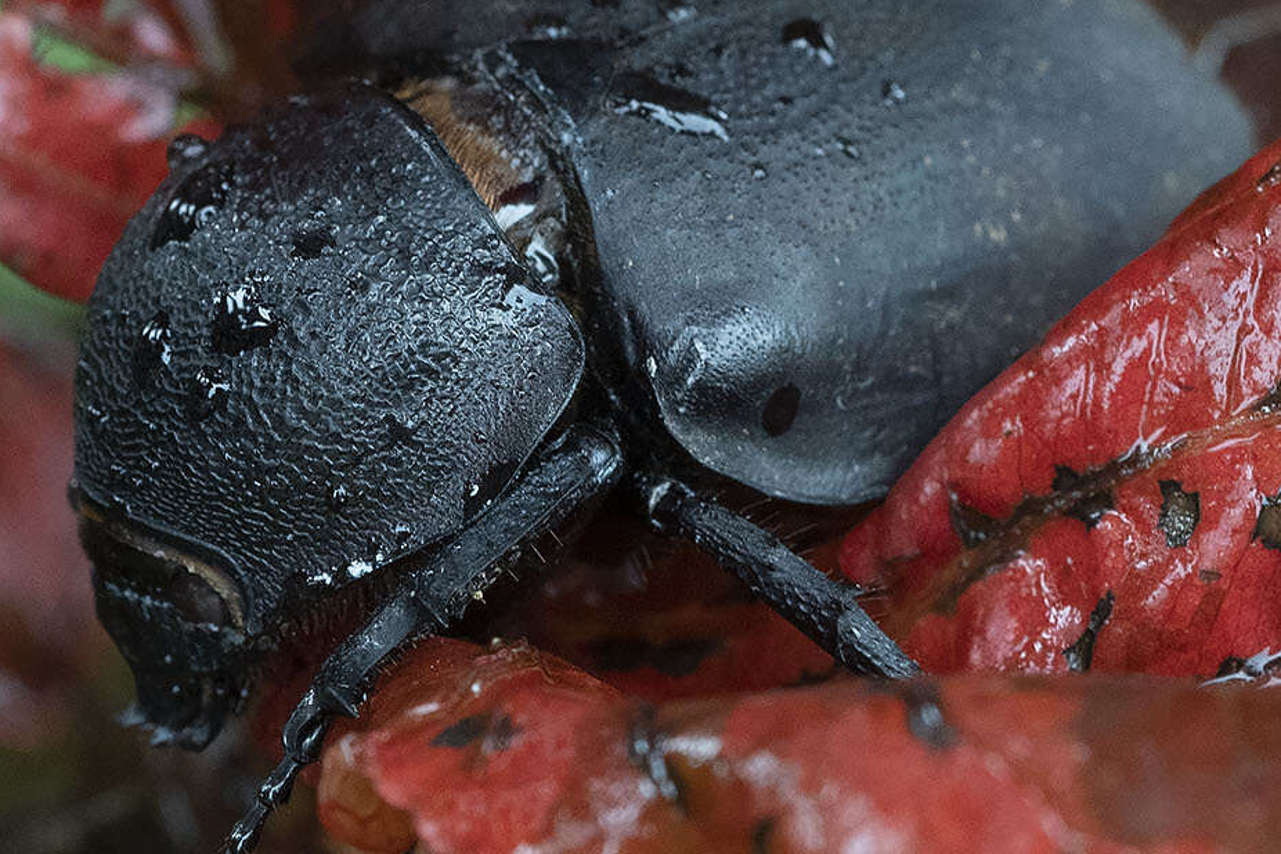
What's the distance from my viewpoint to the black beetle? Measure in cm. About 7.5 cm.
